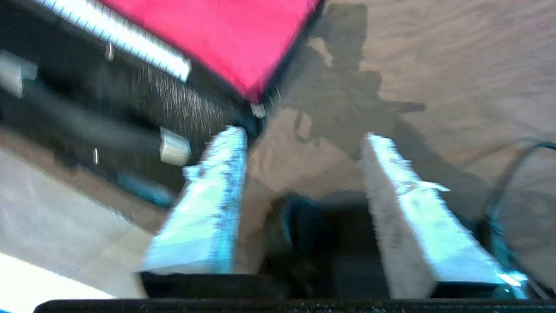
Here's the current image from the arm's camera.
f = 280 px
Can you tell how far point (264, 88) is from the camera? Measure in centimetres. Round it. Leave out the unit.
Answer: 25
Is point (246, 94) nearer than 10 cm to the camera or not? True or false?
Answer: False.
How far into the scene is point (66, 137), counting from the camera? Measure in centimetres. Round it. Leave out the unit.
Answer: 28
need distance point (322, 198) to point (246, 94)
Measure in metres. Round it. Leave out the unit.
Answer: 0.30
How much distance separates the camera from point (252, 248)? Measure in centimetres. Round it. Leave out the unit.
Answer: 62
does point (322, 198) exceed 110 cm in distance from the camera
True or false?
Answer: False.
